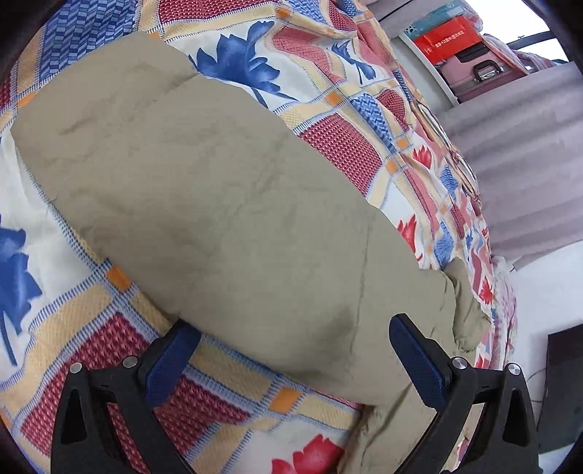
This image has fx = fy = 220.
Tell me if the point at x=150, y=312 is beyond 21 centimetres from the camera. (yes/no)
No.
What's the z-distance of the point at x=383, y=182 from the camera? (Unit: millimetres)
The depth is 260 millimetres.
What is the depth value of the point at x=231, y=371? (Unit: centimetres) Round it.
It's 10 centimetres away.
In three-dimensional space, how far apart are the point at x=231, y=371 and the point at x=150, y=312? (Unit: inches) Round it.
About 2 inches apart.
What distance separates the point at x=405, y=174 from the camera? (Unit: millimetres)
Its depth is about 300 millimetres.
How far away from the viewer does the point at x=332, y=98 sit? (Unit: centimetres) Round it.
The point at x=332, y=98 sits about 23 centimetres away.
